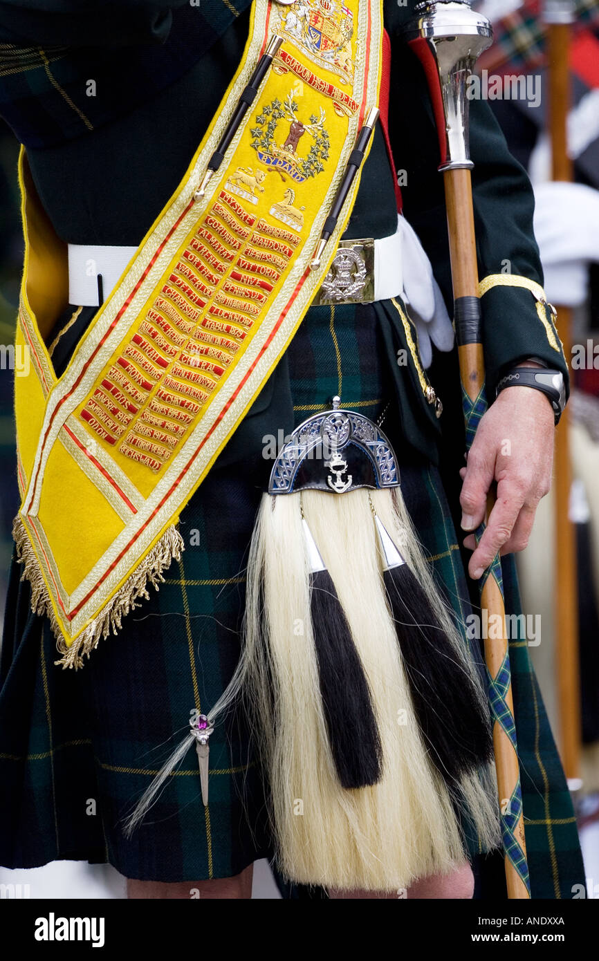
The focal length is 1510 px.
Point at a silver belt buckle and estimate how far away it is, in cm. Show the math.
Pixel: (349, 275)
Edge pixels: (335, 303), (369, 238)
Apparent span = sqrt((369 - 335)^2 + (303 - 238)^2) = 73 px
Real span ≈ 7.0 cm
Distance from the camera = focal length * real span / apparent span = 1510 * 7.0 / 73 = 144.8 cm
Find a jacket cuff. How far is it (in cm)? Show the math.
Pixel: (517, 325)
Edge pixels: (501, 274), (566, 393)
Apparent span = sqrt((566 - 501)^2 + (393 - 274)^2) = 136 px
Real span ≈ 13.5 cm
Distance from the camera = focal length * real span / apparent span = 1510 * 13.5 / 136 = 149.9 cm
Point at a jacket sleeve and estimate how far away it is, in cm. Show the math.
Pixel: (493, 221)
Edge pixels: (395, 36), (566, 377)
Apparent span = sqrt((566 - 395)^2 + (377 - 36)^2) = 381 px
Real span ≈ 39.0 cm
Distance from the camera = focal length * real span / apparent span = 1510 * 39.0 / 381 = 154.6 cm
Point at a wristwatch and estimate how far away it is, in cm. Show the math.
Pixel: (537, 382)
Edge pixels: (505, 372), (564, 395)
Apparent span = sqrt((564 - 505)^2 + (395 - 372)^2) = 63 px
Real span ≈ 6.1 cm
Distance from the camera = focal length * real span / apparent span = 1510 * 6.1 / 63 = 146.2 cm
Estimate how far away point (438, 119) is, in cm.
151.2
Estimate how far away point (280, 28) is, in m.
1.374
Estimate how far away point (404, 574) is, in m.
1.422
